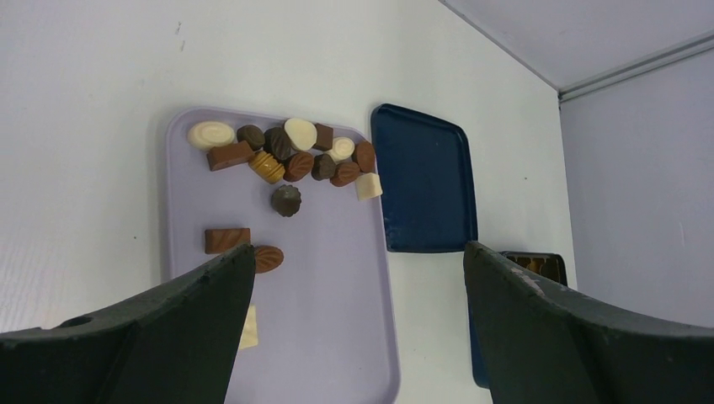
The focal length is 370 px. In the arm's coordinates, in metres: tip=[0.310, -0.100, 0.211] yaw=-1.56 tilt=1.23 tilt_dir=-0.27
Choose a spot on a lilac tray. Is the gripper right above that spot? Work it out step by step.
Lilac tray: pixel (321, 359)
Spot straight below the gripper: (214, 273)
Gap right in the picture ~ 0.107 m
Gap up in the picture ~ -0.078 m
Picture right, in the arm's axes = (cos(yaw), sin(yaw)) = (cos(-1.56), sin(-1.56)) = (0.011, -1.000)
Picture up, in the arm's axes = (-sin(yaw), cos(yaw)) = (1.000, 0.011)
Move = gap right * picture right + gap up * picture up = 0.107 * (0.011, -1.000) + (-0.078) * (1.000, 0.011) = (-0.077, -0.108) m
Target = tip + move = (0.310, -0.100) + (-0.077, -0.108) = (0.233, -0.208) m
Length of the move = sqrt((-0.077)**2 + (-0.108)**2) = 0.133 m
Lined up (within 0.02 m)? 0.133 >= 0.02, so no
